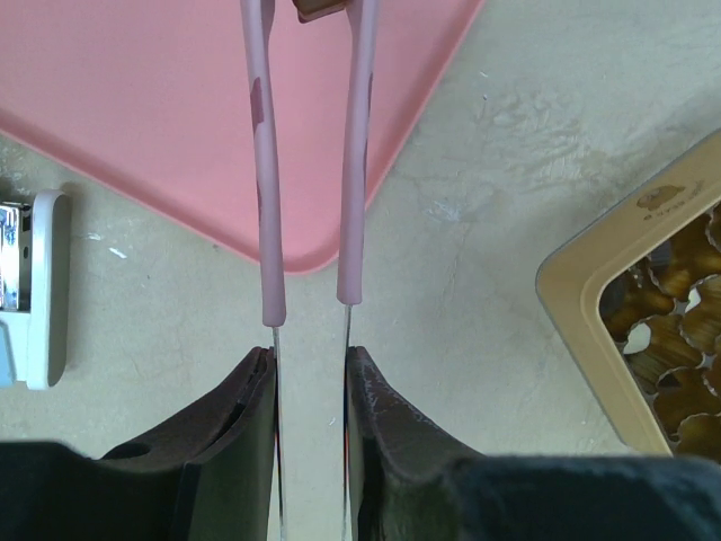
* **the surface at column 237, row 275 depth estimate:** 27.9 cm
* **the surface at column 504, row 418 depth estimate:** 34.6 cm
* **the surface at column 375, row 256 depth estimate:** 29.7 cm
